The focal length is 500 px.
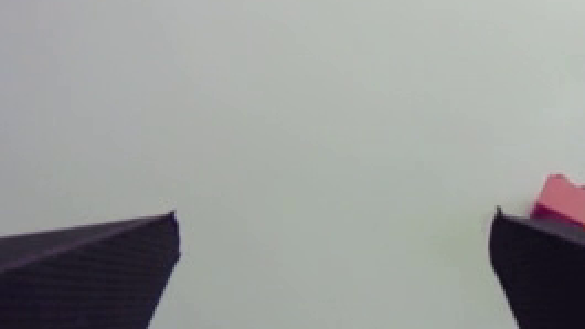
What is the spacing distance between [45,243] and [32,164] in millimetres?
327

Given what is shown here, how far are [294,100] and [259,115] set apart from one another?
0.085 ft

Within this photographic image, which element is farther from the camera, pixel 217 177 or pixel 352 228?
pixel 217 177

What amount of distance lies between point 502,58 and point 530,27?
0.039 meters

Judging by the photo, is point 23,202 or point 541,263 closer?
point 541,263

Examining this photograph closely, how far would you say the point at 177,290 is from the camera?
0.287 metres

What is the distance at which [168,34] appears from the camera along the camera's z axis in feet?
1.288

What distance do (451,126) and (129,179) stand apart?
8.47 inches

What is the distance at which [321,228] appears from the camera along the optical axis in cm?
28.8

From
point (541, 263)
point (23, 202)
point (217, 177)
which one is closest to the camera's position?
point (541, 263)

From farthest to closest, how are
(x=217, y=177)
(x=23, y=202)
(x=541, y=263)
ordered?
(x=23, y=202), (x=217, y=177), (x=541, y=263)

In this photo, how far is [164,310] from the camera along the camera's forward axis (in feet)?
0.925

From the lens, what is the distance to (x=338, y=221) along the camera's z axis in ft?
0.944

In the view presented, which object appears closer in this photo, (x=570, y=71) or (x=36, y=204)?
(x=570, y=71)

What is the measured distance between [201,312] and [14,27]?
368 mm

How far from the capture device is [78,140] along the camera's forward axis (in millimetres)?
358

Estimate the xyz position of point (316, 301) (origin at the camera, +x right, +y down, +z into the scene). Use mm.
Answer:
(12, 75, 268)

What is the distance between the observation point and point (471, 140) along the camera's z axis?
0.961 ft

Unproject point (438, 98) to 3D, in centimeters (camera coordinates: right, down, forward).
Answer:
(9.4, -4.2, 31.3)

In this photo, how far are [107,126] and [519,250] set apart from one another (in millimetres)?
324

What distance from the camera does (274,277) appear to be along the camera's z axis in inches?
11.01

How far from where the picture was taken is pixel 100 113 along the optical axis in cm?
36.6

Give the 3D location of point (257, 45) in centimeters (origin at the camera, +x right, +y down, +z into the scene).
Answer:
(-2.7, -8.8, 36.6)
